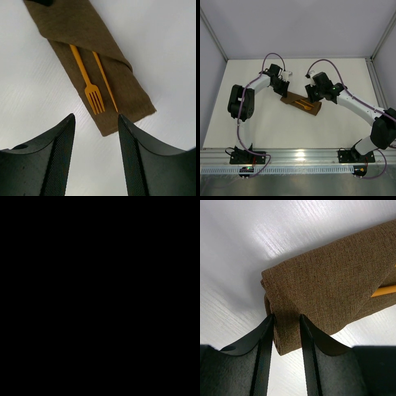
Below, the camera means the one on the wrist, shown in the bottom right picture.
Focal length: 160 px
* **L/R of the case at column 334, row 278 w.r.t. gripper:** Right.
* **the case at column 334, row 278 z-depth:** 144 millimetres.
